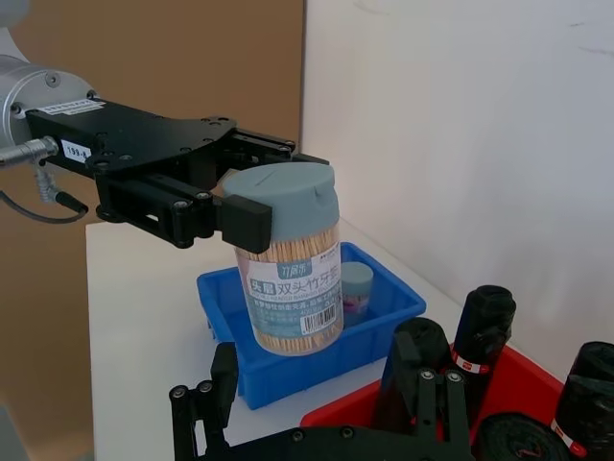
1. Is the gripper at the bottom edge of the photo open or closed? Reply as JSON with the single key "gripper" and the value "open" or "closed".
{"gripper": "open"}
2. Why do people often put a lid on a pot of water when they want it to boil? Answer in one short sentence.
The lid keeps the heat in, so the water boils faster.
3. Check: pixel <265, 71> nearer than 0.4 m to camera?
No
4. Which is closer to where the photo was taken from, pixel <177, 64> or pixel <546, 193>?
The nearer one is pixel <546, 193>.
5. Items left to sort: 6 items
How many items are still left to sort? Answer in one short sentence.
There are 6 items left to sort.
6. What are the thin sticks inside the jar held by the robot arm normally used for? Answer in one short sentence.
They are normally used for picking food from between the teeth.
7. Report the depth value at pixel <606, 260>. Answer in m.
Roughly 0.387 m.
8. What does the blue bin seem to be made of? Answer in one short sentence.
The blue bin seems to be made of plastic.
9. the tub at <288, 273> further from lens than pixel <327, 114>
No
